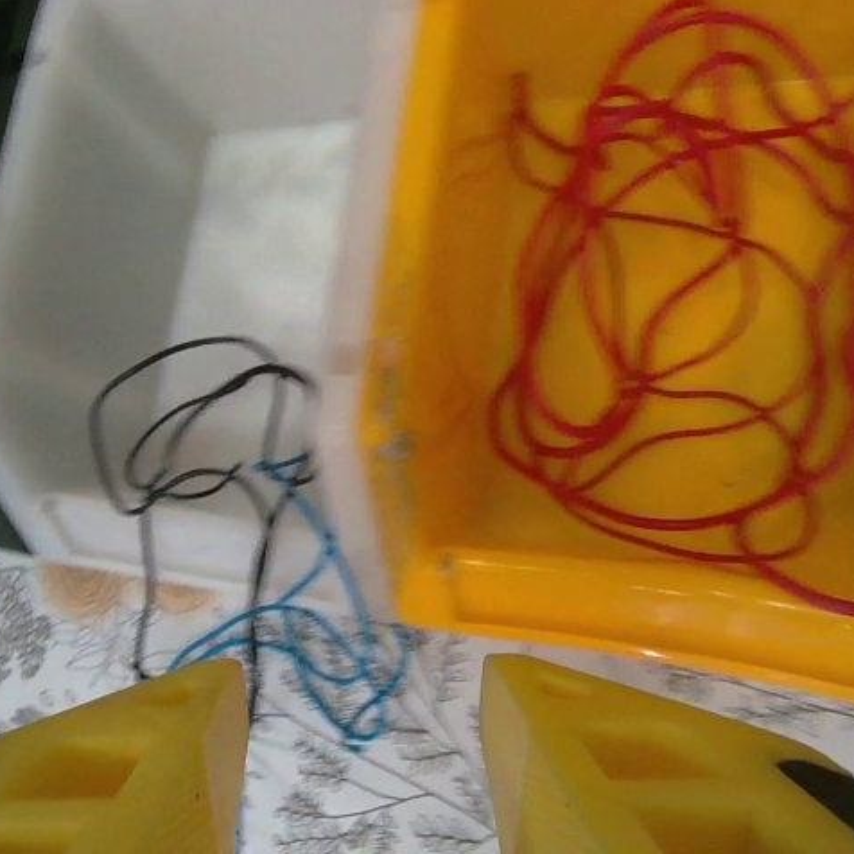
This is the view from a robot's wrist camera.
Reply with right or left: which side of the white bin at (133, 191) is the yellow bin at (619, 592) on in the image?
right
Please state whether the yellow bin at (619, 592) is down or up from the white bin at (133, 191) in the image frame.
down
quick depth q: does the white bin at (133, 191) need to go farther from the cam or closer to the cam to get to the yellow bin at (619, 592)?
closer
